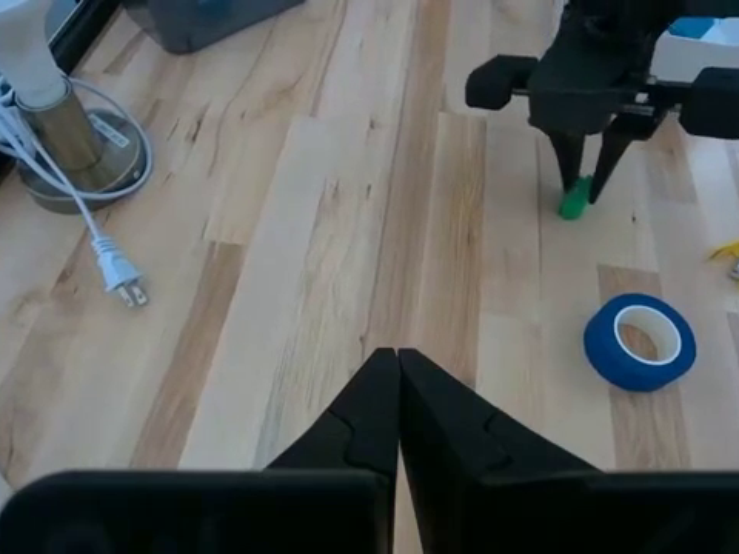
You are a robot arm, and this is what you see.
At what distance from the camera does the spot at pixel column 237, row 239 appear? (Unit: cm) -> 38.1 cm
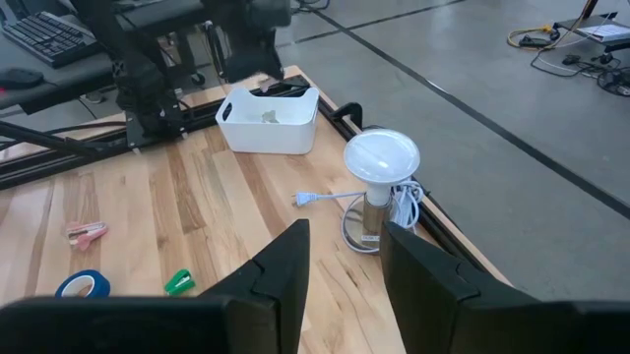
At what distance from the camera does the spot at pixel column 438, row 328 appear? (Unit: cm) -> 6.6 cm
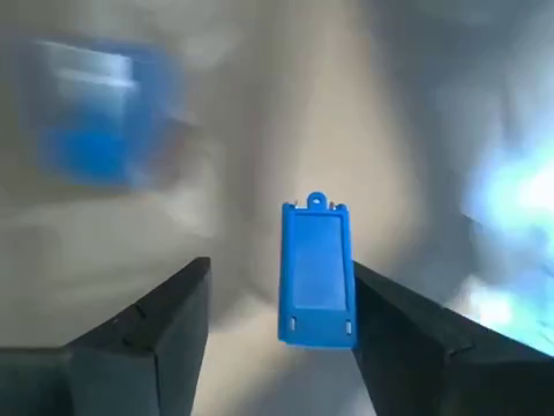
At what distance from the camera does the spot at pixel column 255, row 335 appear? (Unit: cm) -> 17.4 cm
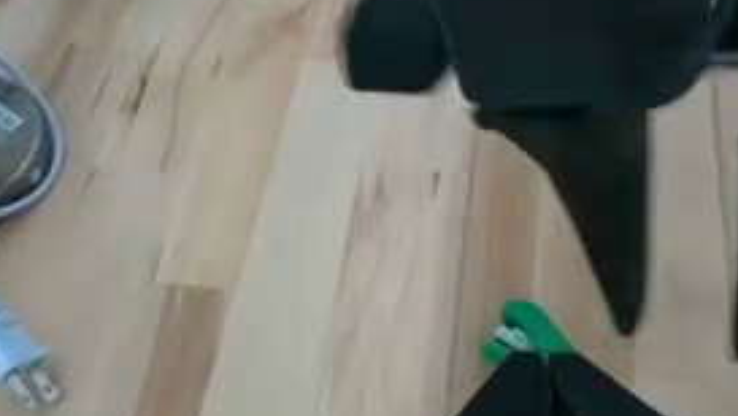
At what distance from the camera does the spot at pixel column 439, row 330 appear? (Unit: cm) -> 37.5 cm
